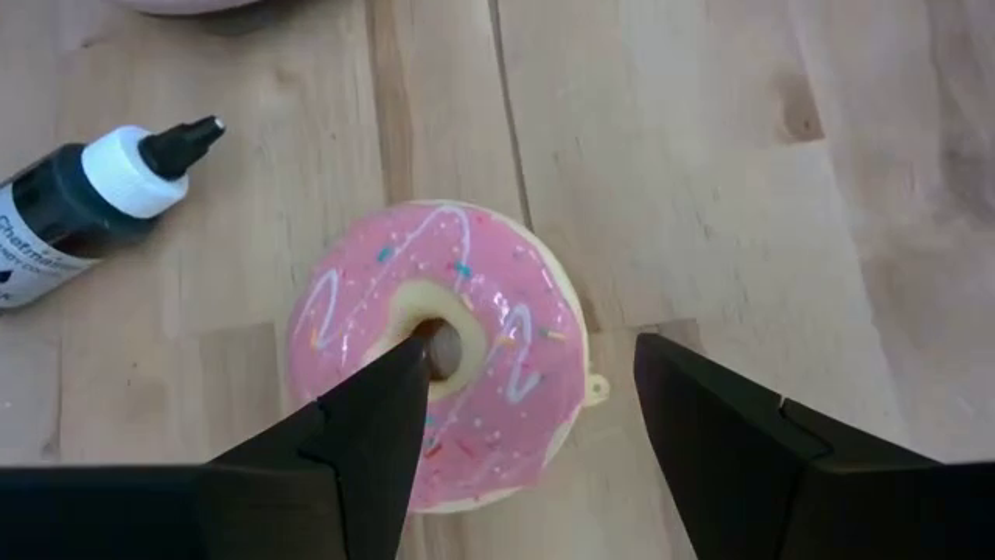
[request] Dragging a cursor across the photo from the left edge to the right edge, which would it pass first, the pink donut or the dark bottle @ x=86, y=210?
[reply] the dark bottle
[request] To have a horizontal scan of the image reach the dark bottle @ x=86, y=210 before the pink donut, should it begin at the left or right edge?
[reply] left
